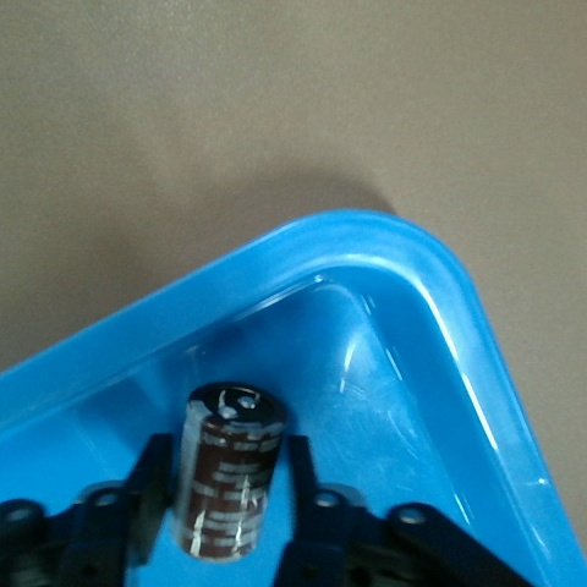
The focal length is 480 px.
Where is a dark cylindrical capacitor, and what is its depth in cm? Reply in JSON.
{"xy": [234, 428], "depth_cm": 12.9}
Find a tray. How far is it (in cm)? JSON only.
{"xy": [345, 312], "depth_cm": 14.9}
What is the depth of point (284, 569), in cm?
8.6
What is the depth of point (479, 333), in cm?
12.0
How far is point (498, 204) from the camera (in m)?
0.144
